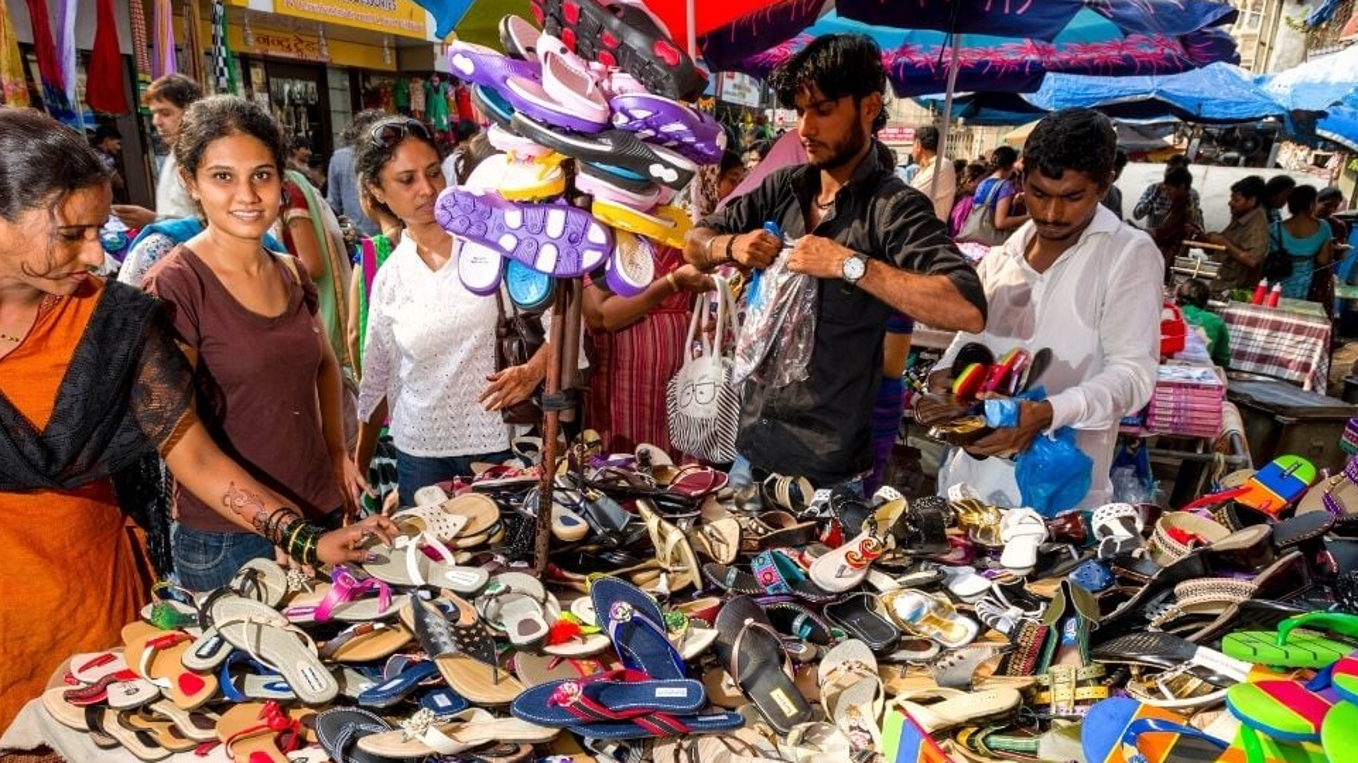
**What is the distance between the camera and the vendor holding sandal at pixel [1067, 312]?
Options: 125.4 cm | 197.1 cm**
197.1 cm

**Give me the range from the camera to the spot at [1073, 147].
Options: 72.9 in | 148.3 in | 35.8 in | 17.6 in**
72.9 in

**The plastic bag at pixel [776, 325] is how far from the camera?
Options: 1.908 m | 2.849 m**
1.908 m

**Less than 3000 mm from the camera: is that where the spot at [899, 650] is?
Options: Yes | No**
Yes

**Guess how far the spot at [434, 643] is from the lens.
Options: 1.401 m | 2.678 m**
1.401 m

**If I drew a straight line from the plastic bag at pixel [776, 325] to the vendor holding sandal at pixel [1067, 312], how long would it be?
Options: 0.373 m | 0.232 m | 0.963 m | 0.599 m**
0.599 m

